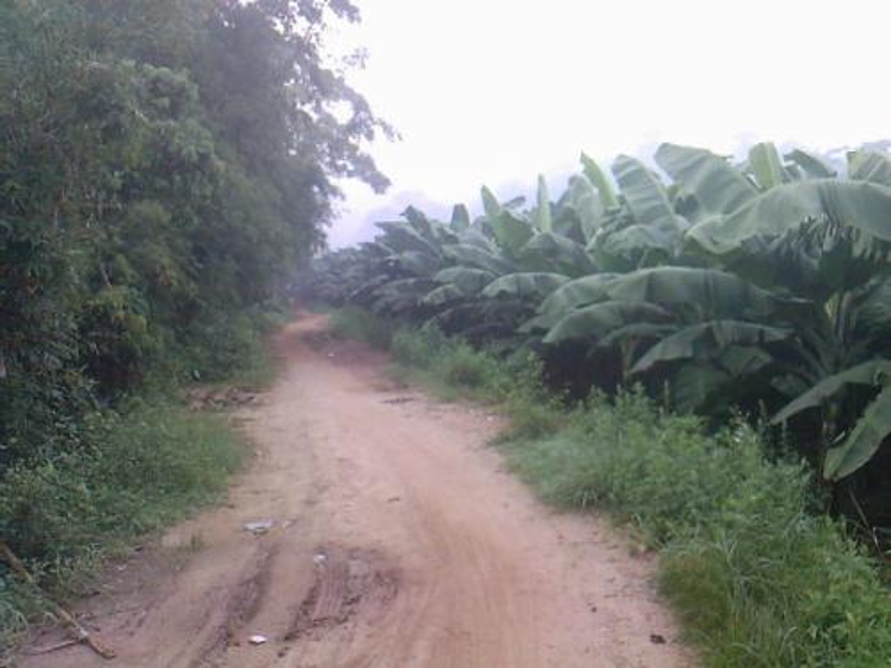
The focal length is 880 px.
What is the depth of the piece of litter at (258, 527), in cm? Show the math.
Edge pixels: (243, 529), (273, 525)
True size ≈ 21.1 cm
Size in the image = √((273 - 243)² + (529 - 525)²) = 30 px
Depth = focal length · true size / size in the image = 880 · 21.1 / 30 = 618.9 cm
